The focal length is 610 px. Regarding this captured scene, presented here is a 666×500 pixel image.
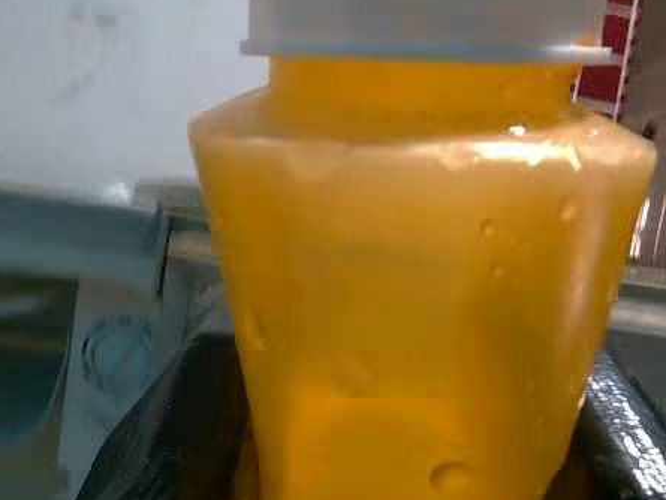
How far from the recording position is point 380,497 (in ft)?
0.207

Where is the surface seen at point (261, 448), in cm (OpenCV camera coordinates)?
(-0.8, 2.2, 6.6)

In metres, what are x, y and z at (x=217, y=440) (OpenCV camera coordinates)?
(-0.012, 0.020, 0.061)

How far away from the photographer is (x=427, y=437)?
0.197 feet

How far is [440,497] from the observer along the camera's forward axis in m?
0.062

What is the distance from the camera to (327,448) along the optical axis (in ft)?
0.204

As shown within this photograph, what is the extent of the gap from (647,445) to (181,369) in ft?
0.164

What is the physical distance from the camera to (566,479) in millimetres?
63

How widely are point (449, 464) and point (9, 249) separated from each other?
0.843 feet

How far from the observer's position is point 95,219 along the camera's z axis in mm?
262

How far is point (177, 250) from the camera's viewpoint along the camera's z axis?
0.259 meters

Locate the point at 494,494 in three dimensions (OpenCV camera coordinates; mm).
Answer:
(17, 26, 63)

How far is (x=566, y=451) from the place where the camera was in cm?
6.3

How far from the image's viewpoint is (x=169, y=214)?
10.29 inches

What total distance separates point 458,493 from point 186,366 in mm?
33
